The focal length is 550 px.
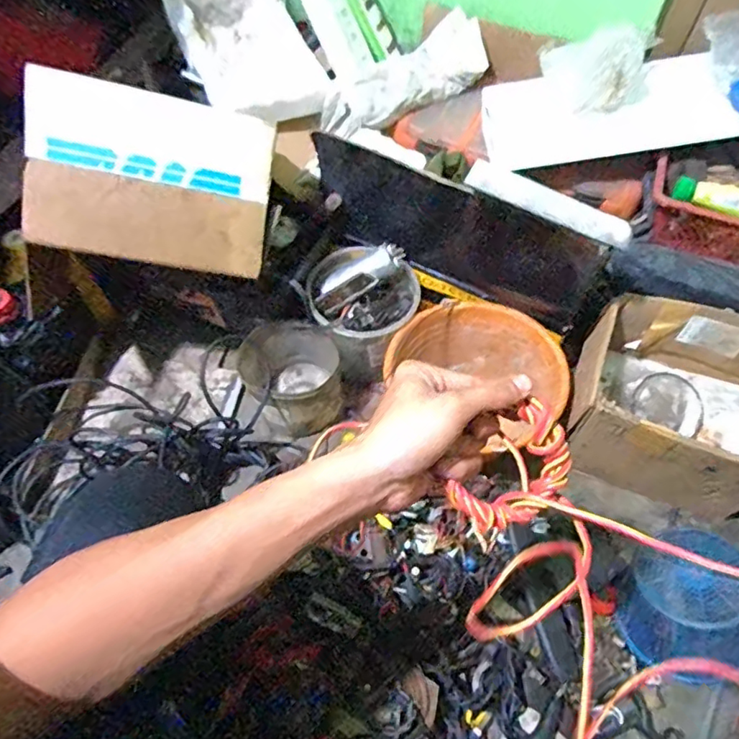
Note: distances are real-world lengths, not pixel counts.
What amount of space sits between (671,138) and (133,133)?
0.699m

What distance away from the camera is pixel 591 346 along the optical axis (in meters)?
0.793

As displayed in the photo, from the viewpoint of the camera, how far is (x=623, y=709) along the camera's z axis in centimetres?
66.6

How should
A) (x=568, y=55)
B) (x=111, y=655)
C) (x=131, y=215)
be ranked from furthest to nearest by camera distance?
(x=568, y=55), (x=131, y=215), (x=111, y=655)

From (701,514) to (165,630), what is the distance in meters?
0.797

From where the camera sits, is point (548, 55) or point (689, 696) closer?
point (689, 696)

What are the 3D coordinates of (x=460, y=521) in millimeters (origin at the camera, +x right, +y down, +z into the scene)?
(132, 220, 781)

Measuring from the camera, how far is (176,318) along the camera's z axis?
92.5cm

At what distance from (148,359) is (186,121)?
419 millimetres

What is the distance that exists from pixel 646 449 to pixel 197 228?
0.645 meters

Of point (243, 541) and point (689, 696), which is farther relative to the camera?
point (689, 696)

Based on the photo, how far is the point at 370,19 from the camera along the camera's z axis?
0.880 meters

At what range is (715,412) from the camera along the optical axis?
0.830 meters

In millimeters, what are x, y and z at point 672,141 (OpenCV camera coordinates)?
(421, -316, 754)

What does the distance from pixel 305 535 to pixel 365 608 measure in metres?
0.413

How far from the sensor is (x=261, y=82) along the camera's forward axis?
3.220 ft

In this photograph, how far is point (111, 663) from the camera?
31.2 centimetres

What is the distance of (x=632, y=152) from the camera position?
0.765 meters

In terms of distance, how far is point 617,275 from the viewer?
83.1 centimetres

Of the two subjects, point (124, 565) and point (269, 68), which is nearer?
point (124, 565)

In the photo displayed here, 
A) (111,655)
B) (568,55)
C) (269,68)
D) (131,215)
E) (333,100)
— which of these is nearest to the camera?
(111,655)

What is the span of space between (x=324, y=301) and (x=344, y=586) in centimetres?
41.0

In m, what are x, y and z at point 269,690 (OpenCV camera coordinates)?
(-0.118, 0.384, 0.651)
